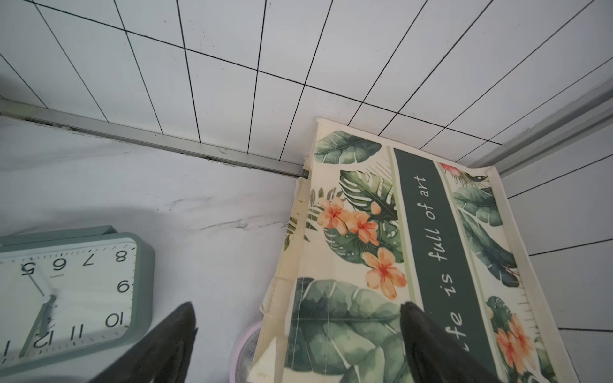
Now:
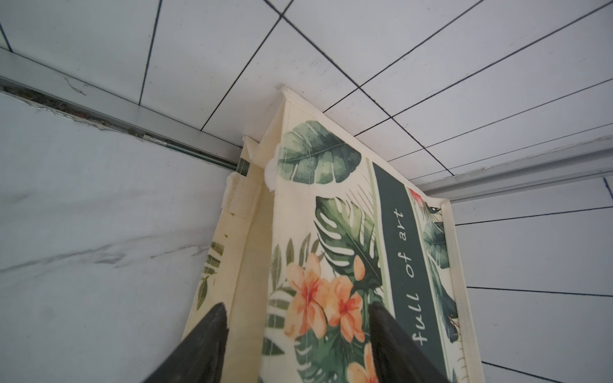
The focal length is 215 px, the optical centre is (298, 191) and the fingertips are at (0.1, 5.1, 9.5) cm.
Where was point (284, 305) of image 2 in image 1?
[316, 212]
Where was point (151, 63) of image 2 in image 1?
[252, 128]
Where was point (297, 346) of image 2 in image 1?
[325, 231]
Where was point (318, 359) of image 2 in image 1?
[340, 242]
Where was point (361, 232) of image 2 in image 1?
[379, 189]
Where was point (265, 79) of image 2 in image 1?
[306, 118]
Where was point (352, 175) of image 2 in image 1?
[372, 157]
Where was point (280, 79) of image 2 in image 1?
[314, 114]
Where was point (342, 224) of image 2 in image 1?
[361, 185]
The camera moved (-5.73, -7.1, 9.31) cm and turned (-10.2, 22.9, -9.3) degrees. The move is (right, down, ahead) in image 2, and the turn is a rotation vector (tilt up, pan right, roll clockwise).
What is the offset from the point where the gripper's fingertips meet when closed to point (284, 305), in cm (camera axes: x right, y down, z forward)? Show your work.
In image 1: (316, 212)
Lens distortion: small
Corrected for the turn = (316, 212) rotated by (10.2, -22.9, 9.3) degrees = (227, 169)
Disparity in y = 169 - 305 = -136 px
Pixels from centre = 169 - 191 = -22 px
Depth = (focal length * move down - pixels from centre * move ahead) / disparity = (215 * (-7.1) - (-22) * 9.31) / (-136) = (-1526.5 - (-204.82)) / (-136) = -1321.68 / (-136) = 9.7 cm
Right of the camera ≈ -0.7 cm
Down from the camera ≈ 4.8 cm
From the fingertips = (right, down, depth) - fingertips = (-0.7, 4.8, 9.7) - (0.1, 5.1, 9.5) = (-0.8, -0.3, 0.2) cm
Would the fingertips close on that exact spot? yes
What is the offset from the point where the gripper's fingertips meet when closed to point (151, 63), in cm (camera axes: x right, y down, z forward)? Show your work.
In image 1: (252, 128)
Lens distortion: small
Corrected for the turn = (252, 128) rotated by (10.2, -22.9, 9.3) degrees = (157, 49)
Disparity in y = 49 - 63 = -14 px
Pixels from centre = 49 - 191 = -142 px
Depth = (focal length * move down - pixels from centre * move ahead) / disparity = (215 * (-7.1) - (-142) * 9.31) / (-14) = (-1526.5 - (-1322.02)) / (-14) = -204.48 / (-14) = 14.6 cm
Right of the camera ≈ -10.0 cm
Down from the camera ≈ -8.2 cm
From the fingertips = (right, down, depth) - fingertips = (-10.0, -8.2, 14.6) - (0.1, 5.1, 9.5) = (-10.1, -13.3, 5.1) cm
Would the fingertips close on that exact spot? no
